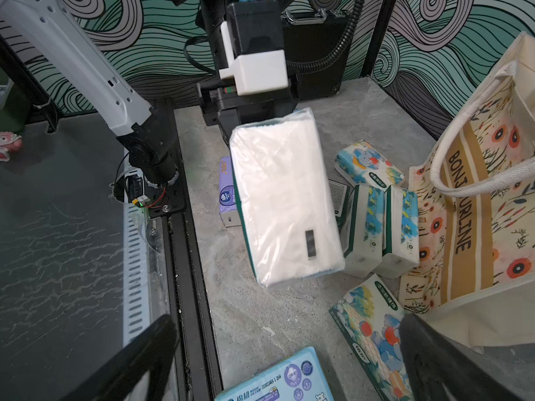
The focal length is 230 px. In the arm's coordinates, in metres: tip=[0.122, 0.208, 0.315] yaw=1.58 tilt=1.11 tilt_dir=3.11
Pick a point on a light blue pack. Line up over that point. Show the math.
Light blue pack: pixel (279, 381)
Going straight down, the gripper lands at: (265, 364)
Gap right in the picture ≈ 0.017 m
Gap up in the picture ≈ -0.019 m
Picture right, in the arm's axes = (cos(yaw), sin(yaw)) = (cos(1.58), sin(1.58)) = (-0.009, 1.000)
Picture up, in the arm's axes = (-sin(yaw), cos(yaw)) = (-1.000, -0.009)
Move = gap right * picture right + gap up * picture up = 0.017 * (-0.009, 1.000) + (-0.019) * (-1.000, -0.009) = (0.019, 0.017) m
Goal = tip + move = (0.122, 0.208) + (0.019, 0.017) = (0.141, 0.225) m
Distance to move = sqrt(0.019^2 + 0.017^2) = 0.025 m
Lined up before the move (within 0.02 m)? 0.025 >= 0.02, so no
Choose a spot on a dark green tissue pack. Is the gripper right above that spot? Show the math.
Dark green tissue pack: pixel (286, 208)
Going straight down, the gripper lands at: (265, 364)
Gap right in the picture ≈ 0.001 m
Gap up in the picture ≈ 0.059 m
Picture right, in the arm's axes = (cos(yaw), sin(yaw)) = (cos(1.58), sin(1.58)) = (-0.009, 1.000)
Picture up, in the arm's axes = (-sin(yaw), cos(yaw)) = (-1.000, -0.009)
Move = gap right * picture right + gap up * picture up = 0.001 * (-0.009, 1.000) + 0.059 * (-1.000, -0.009) = (-0.059, 0.000) m
Goal = tip + move = (0.122, 0.208) + (-0.059, 0.000) = (0.063, 0.208) m
Distance to move = sqrt((-0.059)^2 + 0.000^2) = 0.059 m
Lined up (within 0.02 m)? 0.059 >= 0.02, so no
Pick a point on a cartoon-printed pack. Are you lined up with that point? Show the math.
Cartoon-printed pack: pixel (373, 330)
Going straight down, the gripper lands at: (265, 364)
Gap right in the picture ≈ 0.153 m
Gap up in the picture ≈ 0.038 m
Picture right, in the arm's axes = (cos(yaw), sin(yaw)) = (cos(1.58), sin(1.58)) = (-0.009, 1.000)
Picture up, in the arm's axes = (-sin(yaw), cos(yaw)) = (-1.000, -0.009)
Move = gap right * picture right + gap up * picture up = 0.153 * (-0.009, 1.000) + 0.038 * (-1.000, -0.009) = (-0.039, 0.153) m
Goal = tip + move = (0.122, 0.208) + (-0.039, 0.153) = (0.083, 0.361) m
Distance to move = sqrt((-0.039)^2 + 0.153^2) = 0.158 m
Lined up (within 0.02 m)? 0.158 >= 0.02, so no
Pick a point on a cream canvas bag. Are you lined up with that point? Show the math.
Cream canvas bag: pixel (511, 208)
Going straight down, the gripper lands at: (265, 364)
Gap right in the picture ≈ 0.289 m
Gap up in the picture ≈ 0.142 m
Picture right, in the arm's axes = (cos(yaw), sin(yaw)) = (cos(1.58), sin(1.58)) = (-0.009, 1.000)
Picture up, in the arm's axes = (-sin(yaw), cos(yaw)) = (-1.000, -0.009)
Move = gap right * picture right + gap up * picture up = 0.289 * (-0.009, 1.000) + 0.142 * (-1.000, -0.009) = (-0.145, 0.288) m
Goal = tip + move = (0.122, 0.208) + (-0.145, 0.288) = (-0.023, 0.496) m
Distance to move = sqrt((-0.145)^2 + 0.288^2) = 0.322 m
Lined up (within 0.02 m)? 0.322 >= 0.02, so no
